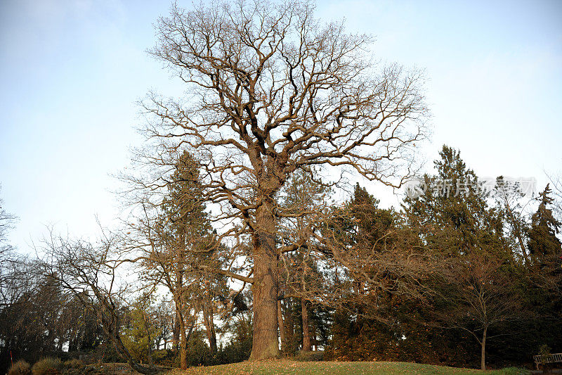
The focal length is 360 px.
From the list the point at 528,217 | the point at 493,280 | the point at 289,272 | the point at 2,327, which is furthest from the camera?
the point at 528,217

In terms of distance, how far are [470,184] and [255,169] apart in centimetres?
2182

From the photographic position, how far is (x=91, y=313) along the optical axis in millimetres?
9414

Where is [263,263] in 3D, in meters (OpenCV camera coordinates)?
(-0.58, 2.45, 11.54)

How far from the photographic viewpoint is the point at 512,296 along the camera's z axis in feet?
59.8

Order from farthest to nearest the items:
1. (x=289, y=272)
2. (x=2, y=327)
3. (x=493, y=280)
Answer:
(x=493, y=280), (x=2, y=327), (x=289, y=272)

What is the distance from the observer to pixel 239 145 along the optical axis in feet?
42.3

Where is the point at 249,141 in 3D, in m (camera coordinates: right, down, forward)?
(-1.14, -1.69, 13.04)

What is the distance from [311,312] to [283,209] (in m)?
16.7

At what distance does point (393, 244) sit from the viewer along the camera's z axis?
1457 cm

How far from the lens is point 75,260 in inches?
364

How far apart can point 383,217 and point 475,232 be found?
33.2 feet

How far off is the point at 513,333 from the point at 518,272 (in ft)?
12.8

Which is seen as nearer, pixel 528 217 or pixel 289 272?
pixel 289 272

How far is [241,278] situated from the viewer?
11133 millimetres

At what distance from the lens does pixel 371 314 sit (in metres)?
17.0

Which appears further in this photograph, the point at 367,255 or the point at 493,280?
the point at 493,280

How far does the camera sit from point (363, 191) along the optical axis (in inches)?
846

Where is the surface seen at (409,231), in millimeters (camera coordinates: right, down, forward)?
(4868, 1654, 13594)

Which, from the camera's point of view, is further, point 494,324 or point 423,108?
point 494,324

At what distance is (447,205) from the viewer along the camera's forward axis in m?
26.5

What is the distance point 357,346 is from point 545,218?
15.3m

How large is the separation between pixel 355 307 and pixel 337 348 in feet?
7.64
